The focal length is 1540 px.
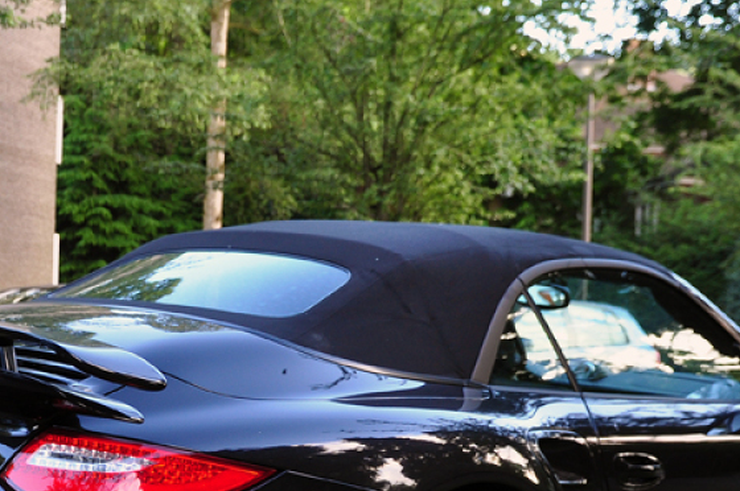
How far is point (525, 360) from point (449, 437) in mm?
617

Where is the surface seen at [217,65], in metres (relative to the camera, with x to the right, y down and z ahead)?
(-2.18, -2.57, 22.30)

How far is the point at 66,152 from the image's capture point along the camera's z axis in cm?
4229

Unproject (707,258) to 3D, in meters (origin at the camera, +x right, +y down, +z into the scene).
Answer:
(8.22, 0.32, 37.69)

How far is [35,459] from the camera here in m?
3.41

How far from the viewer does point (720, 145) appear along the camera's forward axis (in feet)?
82.0

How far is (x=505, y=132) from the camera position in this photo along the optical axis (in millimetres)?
22352

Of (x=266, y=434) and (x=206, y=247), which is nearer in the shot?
(x=266, y=434)

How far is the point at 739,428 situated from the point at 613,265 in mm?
654

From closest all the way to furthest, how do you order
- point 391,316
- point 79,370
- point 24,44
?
point 79,370 < point 391,316 < point 24,44

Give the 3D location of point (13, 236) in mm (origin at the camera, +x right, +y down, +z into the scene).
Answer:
(-7327, -172, 31752)

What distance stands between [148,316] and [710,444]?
1793 mm

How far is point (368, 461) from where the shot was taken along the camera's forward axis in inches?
144

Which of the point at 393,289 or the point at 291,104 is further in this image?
the point at 291,104

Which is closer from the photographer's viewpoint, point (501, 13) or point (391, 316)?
point (391, 316)

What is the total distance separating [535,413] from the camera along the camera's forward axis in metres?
4.21

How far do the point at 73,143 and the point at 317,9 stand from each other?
21682 millimetres

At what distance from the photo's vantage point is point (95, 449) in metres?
3.40

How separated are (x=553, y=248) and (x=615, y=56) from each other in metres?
26.6

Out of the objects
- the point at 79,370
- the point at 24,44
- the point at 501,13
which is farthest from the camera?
the point at 24,44

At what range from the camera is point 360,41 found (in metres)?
21.6

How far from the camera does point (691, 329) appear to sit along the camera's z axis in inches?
202

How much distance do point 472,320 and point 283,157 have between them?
774 inches
